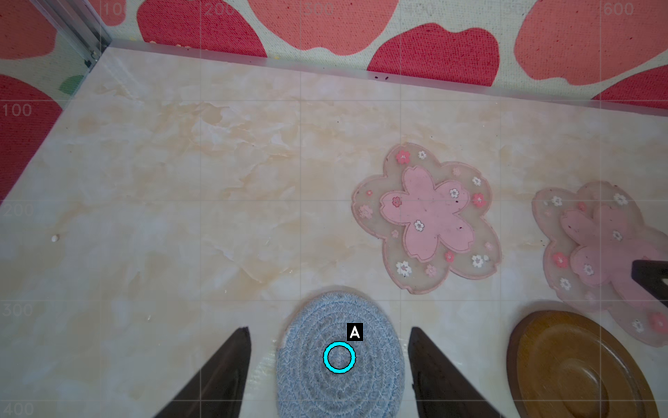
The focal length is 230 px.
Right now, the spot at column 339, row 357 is 12 centimeters from the gripper tips.
